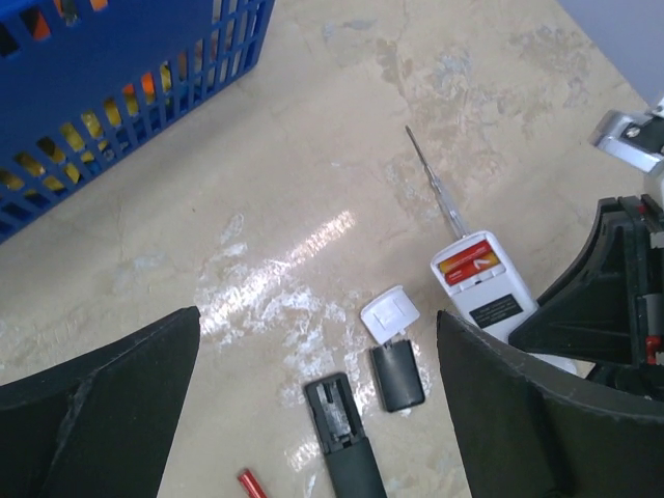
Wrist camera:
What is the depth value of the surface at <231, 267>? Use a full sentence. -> Relative to the camera, the surface at <231, 267> sits at a depth of 34.7 centimetres.
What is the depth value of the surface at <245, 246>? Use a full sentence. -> Relative to the camera, the surface at <245, 246> sits at a depth of 35.4 centimetres.
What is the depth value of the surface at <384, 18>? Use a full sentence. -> Relative to the camera, the surface at <384, 18> sits at a depth of 46.3 centimetres.
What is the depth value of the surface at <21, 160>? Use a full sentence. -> Relative to the camera, the surface at <21, 160> sits at a depth of 25.3 centimetres.
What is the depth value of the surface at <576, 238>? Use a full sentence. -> Relative to the camera, the surface at <576, 238> sits at a depth of 44.7 centimetres.
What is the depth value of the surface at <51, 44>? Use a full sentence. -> Relative to the camera, the surface at <51, 44> sits at a depth of 19.9 centimetres.
